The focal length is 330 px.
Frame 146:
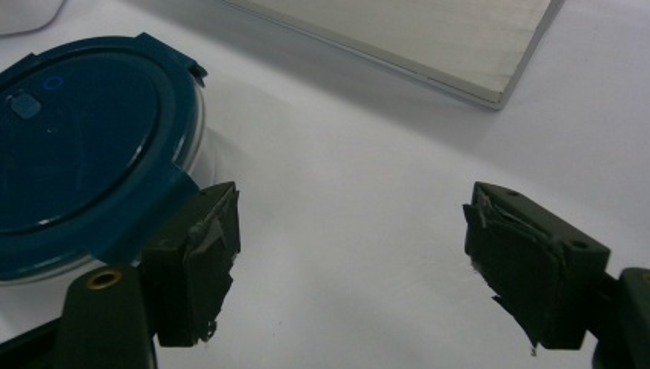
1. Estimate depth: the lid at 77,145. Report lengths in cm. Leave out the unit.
16.2
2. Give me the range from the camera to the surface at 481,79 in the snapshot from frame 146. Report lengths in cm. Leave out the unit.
22.3
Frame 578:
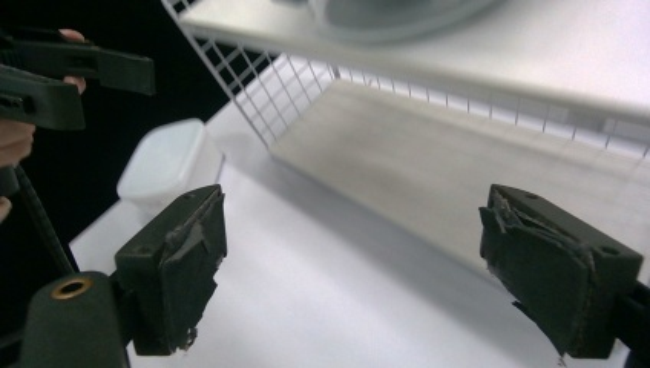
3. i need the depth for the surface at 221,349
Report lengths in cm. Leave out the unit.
31.8
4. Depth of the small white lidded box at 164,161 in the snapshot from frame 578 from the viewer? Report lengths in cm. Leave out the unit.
42.7
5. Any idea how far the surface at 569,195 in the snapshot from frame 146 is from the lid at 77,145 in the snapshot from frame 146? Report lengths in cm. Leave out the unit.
26.6
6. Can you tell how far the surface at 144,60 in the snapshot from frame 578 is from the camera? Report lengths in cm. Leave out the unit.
22.5
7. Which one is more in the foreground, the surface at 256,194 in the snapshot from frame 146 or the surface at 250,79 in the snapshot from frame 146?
surface at 256,194 in the snapshot from frame 146
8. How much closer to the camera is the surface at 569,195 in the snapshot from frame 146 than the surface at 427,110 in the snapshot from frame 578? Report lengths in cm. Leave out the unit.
19.4
